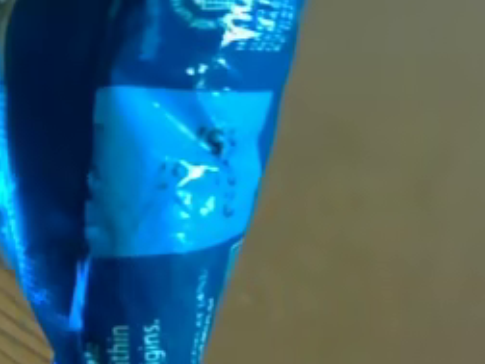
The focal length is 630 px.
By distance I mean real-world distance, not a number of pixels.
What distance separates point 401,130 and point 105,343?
192 mm

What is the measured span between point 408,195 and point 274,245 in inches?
2.70

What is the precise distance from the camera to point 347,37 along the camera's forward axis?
8.06 inches

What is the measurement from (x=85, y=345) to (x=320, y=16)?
0.521ft

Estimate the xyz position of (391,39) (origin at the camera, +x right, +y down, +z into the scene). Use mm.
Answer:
(46, -45, 205)

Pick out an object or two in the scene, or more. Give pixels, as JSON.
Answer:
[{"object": "glossy blue foil packet", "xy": [158, 137]}]

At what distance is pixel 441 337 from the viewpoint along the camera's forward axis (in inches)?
13.94

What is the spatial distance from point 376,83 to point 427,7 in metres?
0.03

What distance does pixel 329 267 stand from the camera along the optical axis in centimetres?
31.2

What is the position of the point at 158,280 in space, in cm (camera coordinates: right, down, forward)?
(-0.8, 0.9, 5.9)

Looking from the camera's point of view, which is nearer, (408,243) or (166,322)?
(166,322)

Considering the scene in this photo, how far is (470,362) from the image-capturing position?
373 millimetres

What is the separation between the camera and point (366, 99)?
22.6 centimetres

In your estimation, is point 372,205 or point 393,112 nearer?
point 393,112

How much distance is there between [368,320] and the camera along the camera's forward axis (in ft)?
1.14

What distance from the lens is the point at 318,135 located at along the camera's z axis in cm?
24.1

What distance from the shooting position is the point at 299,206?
277mm

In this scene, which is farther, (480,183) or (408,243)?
(408,243)
